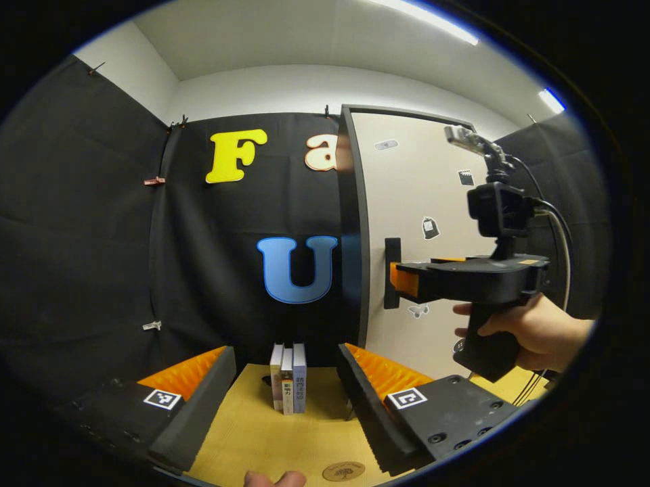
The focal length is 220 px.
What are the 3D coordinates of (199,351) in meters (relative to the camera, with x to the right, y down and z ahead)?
(-0.561, 0.584, 0.768)

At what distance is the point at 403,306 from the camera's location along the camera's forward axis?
1.365ft

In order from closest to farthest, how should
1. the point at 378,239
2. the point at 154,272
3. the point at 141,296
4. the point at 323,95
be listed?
the point at 378,239, the point at 141,296, the point at 154,272, the point at 323,95

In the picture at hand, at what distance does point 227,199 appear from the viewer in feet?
2.701

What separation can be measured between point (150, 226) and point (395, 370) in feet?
3.331

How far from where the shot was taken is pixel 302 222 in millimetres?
864

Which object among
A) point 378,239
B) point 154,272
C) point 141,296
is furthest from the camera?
point 154,272

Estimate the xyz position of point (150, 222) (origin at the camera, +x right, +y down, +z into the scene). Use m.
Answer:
(-0.747, -0.108, 0.712)

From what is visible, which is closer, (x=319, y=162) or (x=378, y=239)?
(x=378, y=239)

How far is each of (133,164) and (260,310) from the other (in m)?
0.893

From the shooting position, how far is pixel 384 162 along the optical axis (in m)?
0.426

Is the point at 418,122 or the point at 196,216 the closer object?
the point at 418,122

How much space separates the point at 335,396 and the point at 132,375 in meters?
0.793

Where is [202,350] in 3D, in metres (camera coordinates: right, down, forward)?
(-0.546, 0.578, 0.772)

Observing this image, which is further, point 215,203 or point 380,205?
point 215,203

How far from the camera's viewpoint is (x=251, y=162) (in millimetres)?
849

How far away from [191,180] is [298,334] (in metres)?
0.906

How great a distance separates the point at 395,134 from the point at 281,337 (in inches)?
35.89

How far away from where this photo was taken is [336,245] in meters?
0.861

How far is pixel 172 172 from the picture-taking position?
0.769 metres

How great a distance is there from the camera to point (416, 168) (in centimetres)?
42.9

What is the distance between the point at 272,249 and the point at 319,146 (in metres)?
0.578

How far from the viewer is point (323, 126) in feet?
3.097
